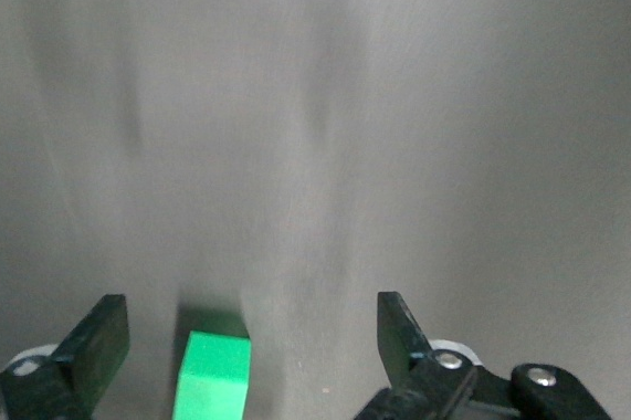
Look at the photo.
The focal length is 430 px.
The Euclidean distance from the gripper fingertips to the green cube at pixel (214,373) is 8.2 cm.
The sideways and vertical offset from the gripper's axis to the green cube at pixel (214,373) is 2.4 cm to the left and 5.5 cm down.
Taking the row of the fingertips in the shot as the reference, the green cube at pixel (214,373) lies below it.
